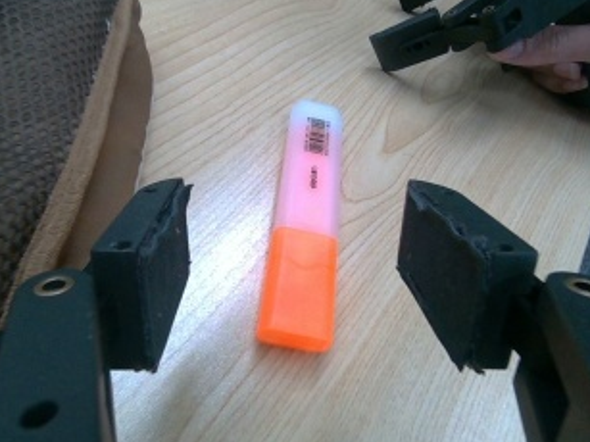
depth of the surface at (147,133) relative to the orange highlighter at (306,227), how much more
(in mm)
Answer: Roughly 30 mm farther from the camera.
the depth at the surface at (204,421), in mm?
Answer: Somewhere near 124 mm.
Could you work out the distance between the orange highlighter at (306,227) and the surface at (198,60), in mm?
Answer: approx 128 mm
What's the distance to the surface at (245,387) from the camera position, in mm?
Answer: Approximately 132 mm.
Less than 300 mm from the camera: is that where the surface at (187,368) is? Return a boolean.
Answer: true
What's the camera's distance to the surface at (198,60), in mm?
Answer: Depth: 225 mm.
